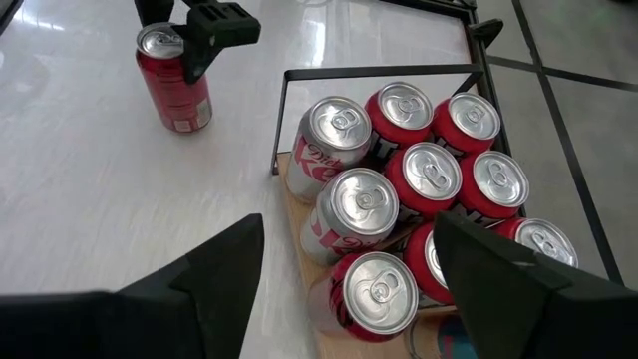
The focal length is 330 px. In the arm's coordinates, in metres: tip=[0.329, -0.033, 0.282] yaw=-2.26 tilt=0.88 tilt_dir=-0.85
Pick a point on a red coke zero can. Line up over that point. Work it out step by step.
Red coke zero can: at (466, 124)
Going straight down, the gripper lands at: (279, 322)
Error right in the image ≈ 0.149 m
Error up in the image ≈ 0.157 m
Image right, in the arm's axes = (cos(yaw), sin(yaw)) = (cos(-2.26), sin(-2.26)) = (-0.636, -0.772)
Image up, in the arm's axes = (-sin(yaw), cos(yaw)) = (0.772, -0.636)
Move = error right × image right + error up × image up = 0.149 × (-0.636, -0.772) + 0.157 × (0.772, -0.636) = (0.026, -0.215) m
Target = tip + move = (0.329, -0.033) + (0.026, -0.215) = (0.355, -0.248) m
Distance to move = √(0.026² + (-0.215)²) = 0.217 m
Lined up to begin with (within 0.02 m)? 0.217 ≥ 0.02, so no
